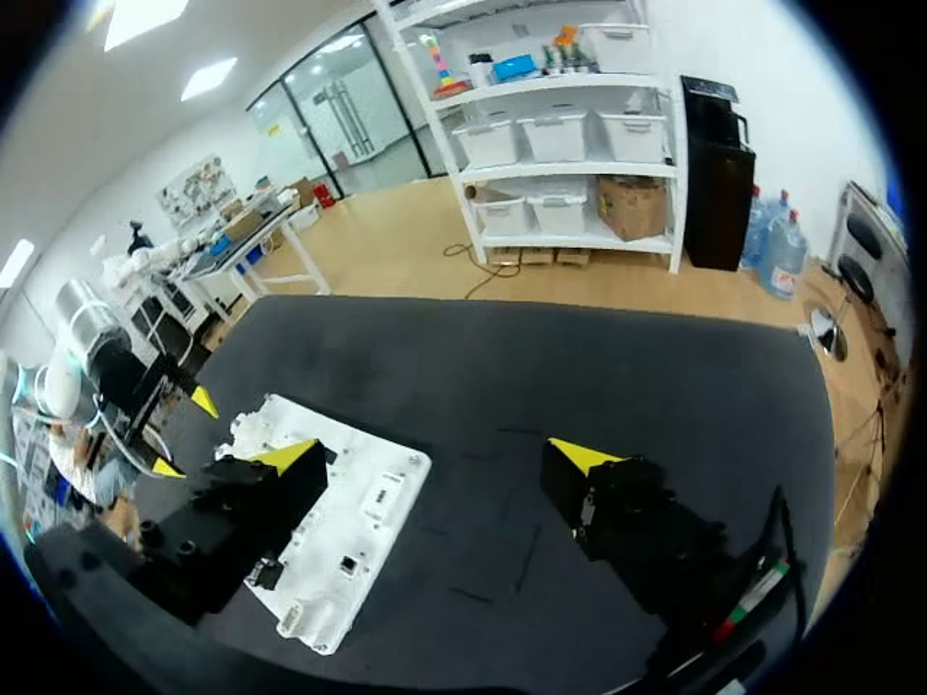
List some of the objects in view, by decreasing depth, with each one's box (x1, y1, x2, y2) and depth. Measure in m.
- brown cardboard box: [288, 177, 316, 208]; 3.201 m
- brown cardboard box: [488, 248, 521, 266]; 1.642 m
- brown cardboard box: [223, 210, 262, 242]; 1.584 m
- brown cardboard box: [521, 248, 555, 265]; 1.572 m
- white storage bin: [472, 191, 532, 236]; 1.473 m
- brown cardboard box: [556, 248, 591, 266]; 1.435 m
- white metal shelf: [481, 216, 674, 255]; 1.352 m
- white storage bin: [527, 180, 588, 236]; 1.327 m
- white storage bin: [452, 113, 519, 168]; 1.202 m
- brown cardboard box: [597, 175, 666, 242]; 1.121 m
- white metal shelf: [461, 152, 676, 184]; 1.036 m
- white storage bin: [519, 104, 588, 162]; 1.024 m
- white storage bin: [597, 110, 666, 164]; 0.861 m
- white plastic panel: [216, 395, 430, 654]; 0.230 m

